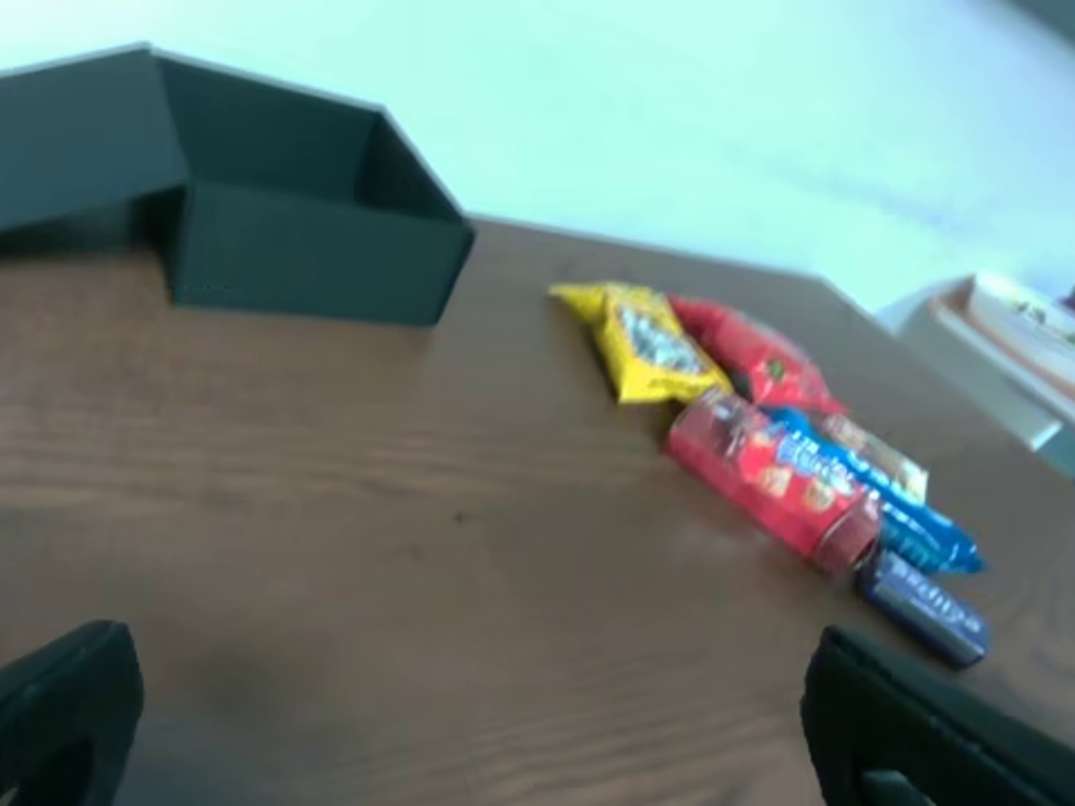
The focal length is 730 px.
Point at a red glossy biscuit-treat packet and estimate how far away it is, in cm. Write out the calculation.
Pixel: (758, 460)
Edges: (687, 407), (872, 545)
Size in pixels = sqrt((872 - 687)^2 + (545 - 407)^2) = 231 px
Actual size ≈ 14.0 cm
Distance = focal length * actual size / size in pixels = 730 * 14.0 / 231 = 44.2 cm
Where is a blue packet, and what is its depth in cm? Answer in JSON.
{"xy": [926, 538], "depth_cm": 49.9}
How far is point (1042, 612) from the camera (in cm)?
55.1
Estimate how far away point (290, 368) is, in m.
0.42
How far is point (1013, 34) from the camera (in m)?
0.87
